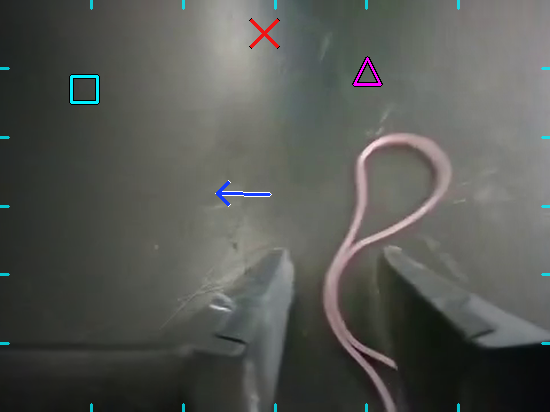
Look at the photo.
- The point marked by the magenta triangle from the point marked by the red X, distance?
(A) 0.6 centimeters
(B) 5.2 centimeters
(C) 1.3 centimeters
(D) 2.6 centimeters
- B
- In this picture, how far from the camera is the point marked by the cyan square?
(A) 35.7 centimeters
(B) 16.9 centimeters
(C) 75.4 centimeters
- B
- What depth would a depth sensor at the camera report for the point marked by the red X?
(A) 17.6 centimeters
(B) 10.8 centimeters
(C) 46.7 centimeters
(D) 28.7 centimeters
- A
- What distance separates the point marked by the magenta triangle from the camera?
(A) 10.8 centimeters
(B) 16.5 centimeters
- B
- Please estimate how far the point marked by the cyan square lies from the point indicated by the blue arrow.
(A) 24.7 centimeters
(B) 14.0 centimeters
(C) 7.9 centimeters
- C
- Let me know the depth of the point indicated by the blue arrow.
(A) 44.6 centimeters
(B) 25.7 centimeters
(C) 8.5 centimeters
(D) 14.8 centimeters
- D
